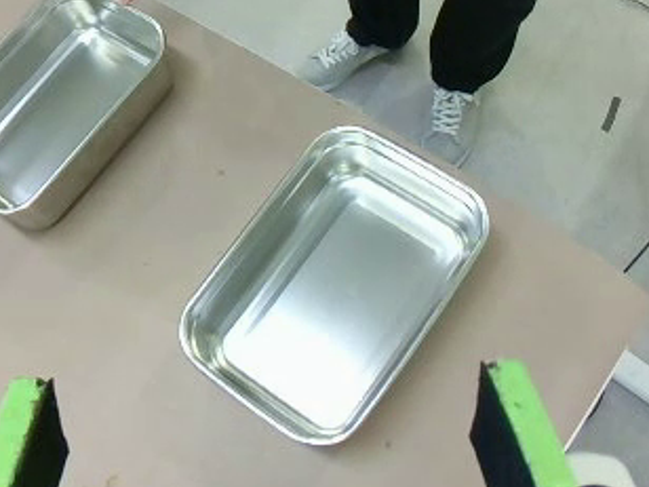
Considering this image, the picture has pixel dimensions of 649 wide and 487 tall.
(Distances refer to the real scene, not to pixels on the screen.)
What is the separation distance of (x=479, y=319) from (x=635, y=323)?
0.109 meters

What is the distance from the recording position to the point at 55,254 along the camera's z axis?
21.09 inches

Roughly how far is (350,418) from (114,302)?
0.184 m

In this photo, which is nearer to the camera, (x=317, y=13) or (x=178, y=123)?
(x=178, y=123)

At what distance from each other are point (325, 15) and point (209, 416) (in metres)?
1.371

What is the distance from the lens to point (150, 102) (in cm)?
54.6

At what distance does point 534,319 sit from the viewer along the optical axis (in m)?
0.495

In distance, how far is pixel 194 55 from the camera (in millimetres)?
584

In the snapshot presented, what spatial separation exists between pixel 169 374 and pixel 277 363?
0.238 ft

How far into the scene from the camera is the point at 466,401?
48.0 centimetres

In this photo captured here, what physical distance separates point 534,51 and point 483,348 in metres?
1.262

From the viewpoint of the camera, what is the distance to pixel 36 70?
0.582m

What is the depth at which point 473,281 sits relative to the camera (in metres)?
0.507

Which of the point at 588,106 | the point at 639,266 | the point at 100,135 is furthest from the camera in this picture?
the point at 588,106

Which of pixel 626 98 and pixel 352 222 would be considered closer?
pixel 352 222

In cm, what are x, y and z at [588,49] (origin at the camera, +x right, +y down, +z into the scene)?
(59.7, -41.7, 158.9)

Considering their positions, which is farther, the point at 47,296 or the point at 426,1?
the point at 426,1

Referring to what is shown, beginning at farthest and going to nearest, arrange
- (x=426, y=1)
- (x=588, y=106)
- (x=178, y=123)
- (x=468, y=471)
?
(x=426, y=1) > (x=588, y=106) > (x=178, y=123) > (x=468, y=471)

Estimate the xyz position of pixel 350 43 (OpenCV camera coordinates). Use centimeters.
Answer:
(6.0, -41.6, 155.2)

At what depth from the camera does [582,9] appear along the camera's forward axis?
1625mm

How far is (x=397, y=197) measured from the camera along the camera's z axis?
0.526 m

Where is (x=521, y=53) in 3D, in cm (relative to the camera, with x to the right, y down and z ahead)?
(44.0, -40.7, 160.2)

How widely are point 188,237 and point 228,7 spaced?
4.370 feet
